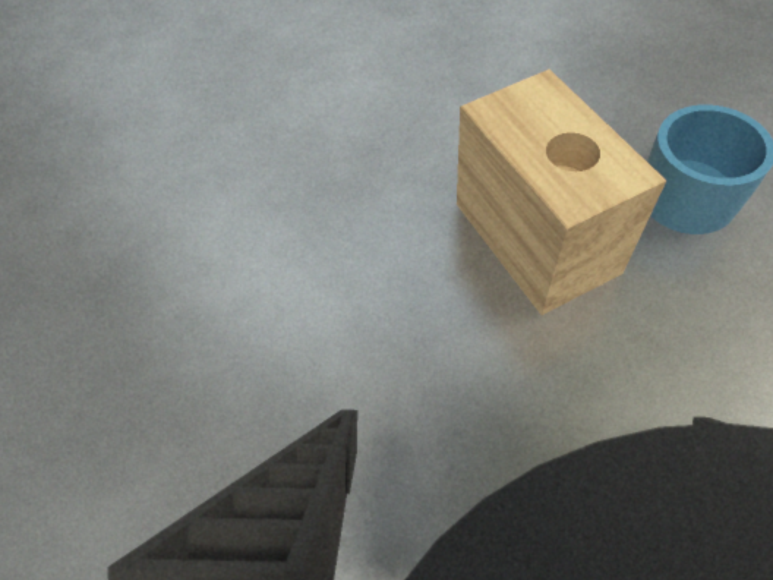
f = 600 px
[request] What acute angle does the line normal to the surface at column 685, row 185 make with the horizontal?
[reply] 0 deg
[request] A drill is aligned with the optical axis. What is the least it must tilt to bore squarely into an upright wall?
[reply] 58 deg
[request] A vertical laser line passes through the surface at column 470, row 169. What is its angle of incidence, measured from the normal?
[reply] 90 deg
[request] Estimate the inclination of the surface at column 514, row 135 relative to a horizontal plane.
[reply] 0 deg
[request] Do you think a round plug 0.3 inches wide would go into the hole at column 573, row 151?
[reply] yes
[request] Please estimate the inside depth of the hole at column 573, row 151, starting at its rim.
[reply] 0.6 inches
